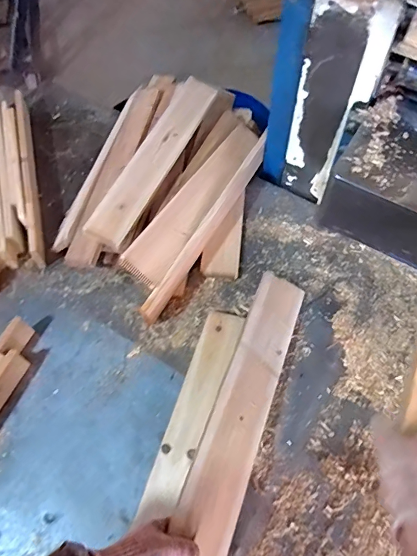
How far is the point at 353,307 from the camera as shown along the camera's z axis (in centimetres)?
79.4

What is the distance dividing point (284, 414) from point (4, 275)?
0.601 meters

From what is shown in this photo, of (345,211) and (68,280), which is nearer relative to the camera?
(345,211)

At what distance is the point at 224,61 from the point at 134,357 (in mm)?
1806

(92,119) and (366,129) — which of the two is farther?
(92,119)

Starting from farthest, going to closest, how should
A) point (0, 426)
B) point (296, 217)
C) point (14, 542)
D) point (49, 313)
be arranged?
point (296, 217)
point (49, 313)
point (0, 426)
point (14, 542)

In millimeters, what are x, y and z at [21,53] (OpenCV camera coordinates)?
(-793, -955, 1803)

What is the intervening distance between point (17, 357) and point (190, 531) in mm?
399

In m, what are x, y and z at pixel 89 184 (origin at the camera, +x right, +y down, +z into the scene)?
(-0.253, -0.201, 0.899)

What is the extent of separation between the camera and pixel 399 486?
0.399 meters

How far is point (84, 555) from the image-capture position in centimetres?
46.8

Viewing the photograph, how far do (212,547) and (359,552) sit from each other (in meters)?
0.227

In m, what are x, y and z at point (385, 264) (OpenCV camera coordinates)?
(0.367, -0.027, 0.841)

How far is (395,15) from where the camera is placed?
1.858ft

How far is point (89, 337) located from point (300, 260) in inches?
17.35

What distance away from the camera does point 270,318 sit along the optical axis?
2.452ft

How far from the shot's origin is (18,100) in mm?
1029

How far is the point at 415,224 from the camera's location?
24.51 inches

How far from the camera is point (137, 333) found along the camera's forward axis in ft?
2.572

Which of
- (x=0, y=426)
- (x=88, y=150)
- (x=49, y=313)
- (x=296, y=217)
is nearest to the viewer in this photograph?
(x=0, y=426)

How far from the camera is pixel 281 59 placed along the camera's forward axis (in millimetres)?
740

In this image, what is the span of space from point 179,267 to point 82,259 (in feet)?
0.585
